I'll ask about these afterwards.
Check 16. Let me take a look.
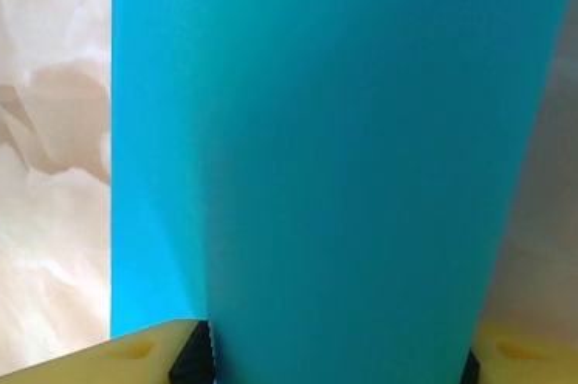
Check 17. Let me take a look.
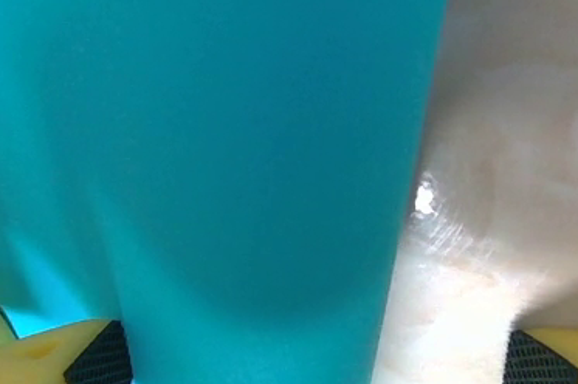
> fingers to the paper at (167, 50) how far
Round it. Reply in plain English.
Approximately 0.05 m.
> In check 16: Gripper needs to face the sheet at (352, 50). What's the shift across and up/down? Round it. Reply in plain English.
Shift 0.00 m right and 0.05 m up.
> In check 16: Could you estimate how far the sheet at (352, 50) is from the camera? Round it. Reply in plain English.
I'd estimate 0.08 m.
